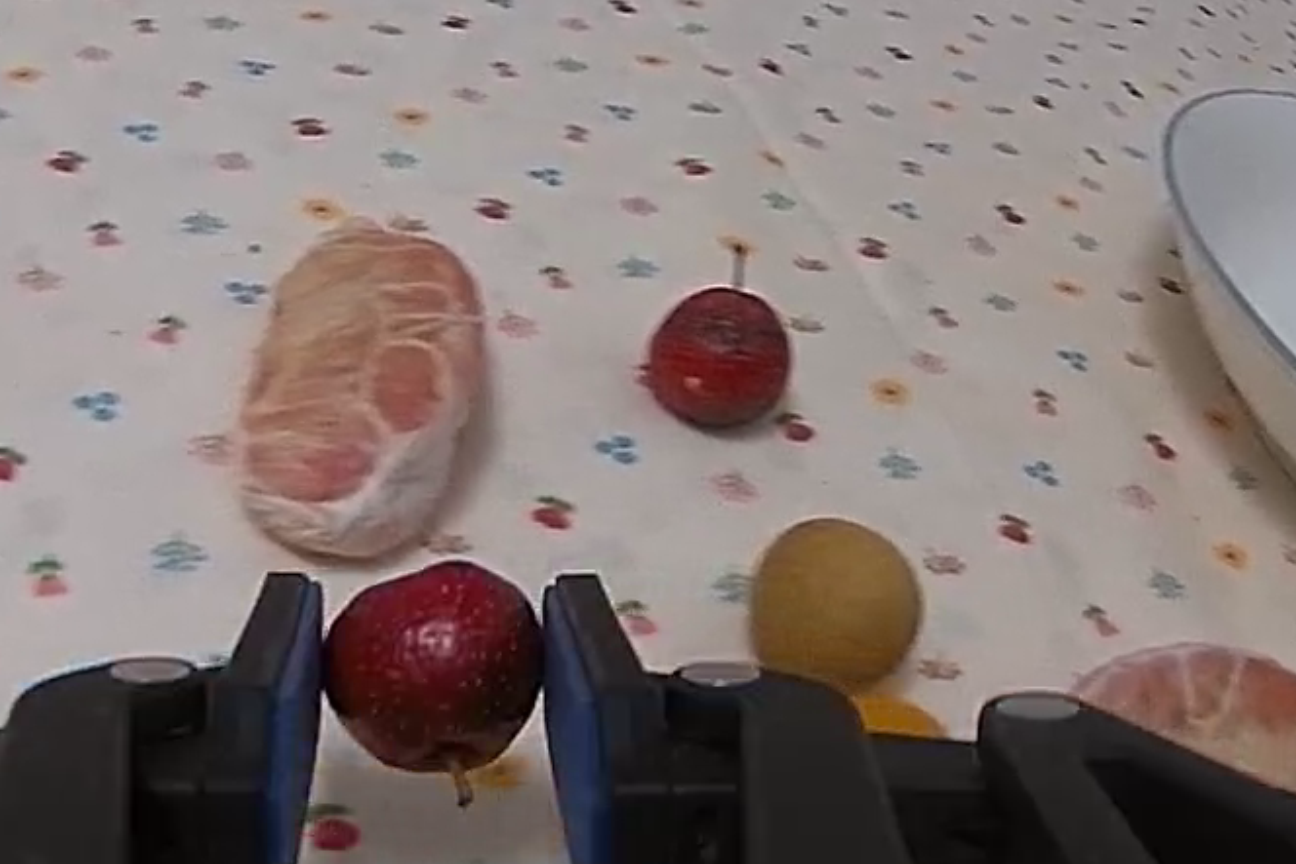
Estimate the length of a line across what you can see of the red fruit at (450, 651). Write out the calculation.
True span ~ 2.3 cm
Opposite edges: (358, 744), (515, 587)
Apparent span = sqrt((515 - 358)**2 + (744 - 587)**2) = 222 px
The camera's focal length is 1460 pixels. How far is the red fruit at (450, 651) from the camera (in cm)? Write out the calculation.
Distance = focal length * true span / apparent span = 1460 * 2.3 / 222 = 15.1 cm
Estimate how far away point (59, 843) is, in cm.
7.9
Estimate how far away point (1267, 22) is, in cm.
54.7
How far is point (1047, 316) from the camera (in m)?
0.314
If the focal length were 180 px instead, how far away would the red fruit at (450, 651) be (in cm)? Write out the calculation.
Distance = focal length * true span / apparent span = 180 * 2.3 / 222 = 1.9 cm
